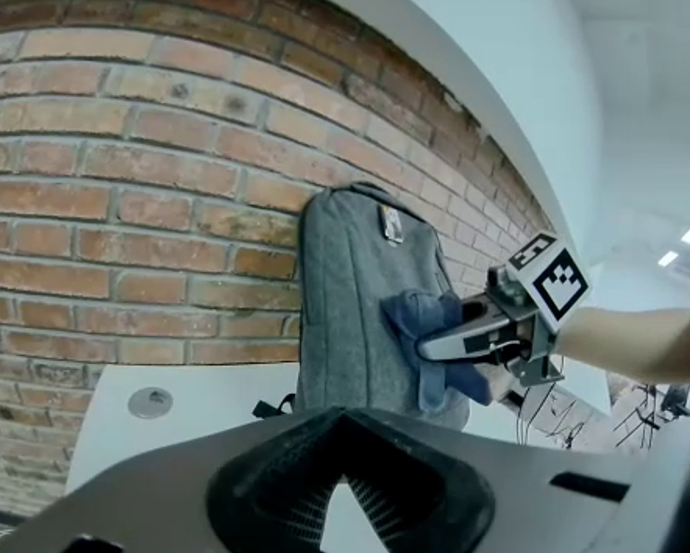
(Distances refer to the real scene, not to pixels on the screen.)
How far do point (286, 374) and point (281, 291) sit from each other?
0.543 ft

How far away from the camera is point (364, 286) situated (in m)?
0.277

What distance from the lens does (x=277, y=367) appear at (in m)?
0.438

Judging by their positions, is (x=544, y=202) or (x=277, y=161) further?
(x=544, y=202)

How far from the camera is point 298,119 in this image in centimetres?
34.8

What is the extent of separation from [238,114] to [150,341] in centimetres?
38.7

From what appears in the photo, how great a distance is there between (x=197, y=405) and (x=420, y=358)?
323mm

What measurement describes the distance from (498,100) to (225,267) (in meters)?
0.639

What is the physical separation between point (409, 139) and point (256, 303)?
0.460 meters

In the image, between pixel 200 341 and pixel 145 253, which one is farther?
pixel 200 341

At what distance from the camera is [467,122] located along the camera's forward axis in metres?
0.543

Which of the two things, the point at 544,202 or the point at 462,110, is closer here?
the point at 462,110

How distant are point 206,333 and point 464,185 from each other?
71.5 centimetres

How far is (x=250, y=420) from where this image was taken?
292mm

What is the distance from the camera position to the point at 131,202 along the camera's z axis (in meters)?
0.257

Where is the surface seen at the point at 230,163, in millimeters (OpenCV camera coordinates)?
(-170, -173, 316)

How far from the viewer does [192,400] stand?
289 millimetres

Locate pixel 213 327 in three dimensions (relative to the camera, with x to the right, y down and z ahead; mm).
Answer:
(-228, 86, 367)

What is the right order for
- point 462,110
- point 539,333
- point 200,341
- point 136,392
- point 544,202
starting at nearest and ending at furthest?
point 539,333
point 136,392
point 200,341
point 462,110
point 544,202

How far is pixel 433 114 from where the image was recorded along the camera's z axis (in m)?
0.479

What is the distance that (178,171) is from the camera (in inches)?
11.07

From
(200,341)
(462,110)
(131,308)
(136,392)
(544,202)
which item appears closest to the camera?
(136,392)

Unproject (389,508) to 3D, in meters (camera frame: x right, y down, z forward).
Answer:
(0.018, 0.089, 0.066)
